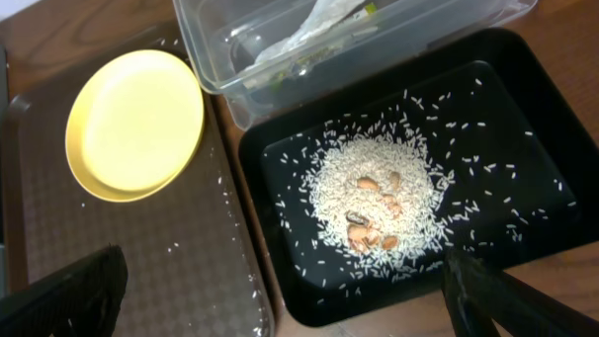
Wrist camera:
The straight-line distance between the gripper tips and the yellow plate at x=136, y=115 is 354 millimetres.
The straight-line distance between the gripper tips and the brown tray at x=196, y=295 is 269 millimetres.
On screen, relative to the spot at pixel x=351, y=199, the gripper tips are lower.
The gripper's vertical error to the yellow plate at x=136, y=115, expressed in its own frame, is 44 millimetres down.
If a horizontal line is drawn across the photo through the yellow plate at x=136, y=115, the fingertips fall below it.
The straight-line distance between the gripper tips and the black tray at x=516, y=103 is 306 millimetres.
